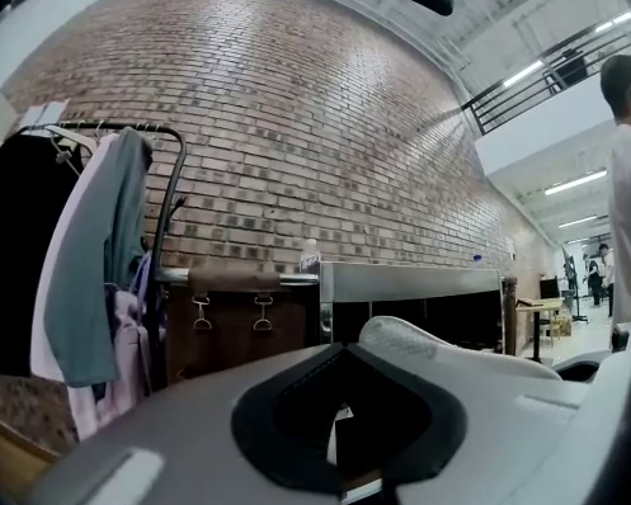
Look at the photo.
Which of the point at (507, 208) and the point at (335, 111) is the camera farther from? point at (507, 208)
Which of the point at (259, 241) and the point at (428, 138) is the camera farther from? point at (428, 138)
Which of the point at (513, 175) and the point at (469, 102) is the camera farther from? point at (469, 102)
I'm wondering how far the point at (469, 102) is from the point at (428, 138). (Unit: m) 2.37
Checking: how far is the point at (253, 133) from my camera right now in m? 0.86
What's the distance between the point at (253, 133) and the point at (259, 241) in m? 0.55
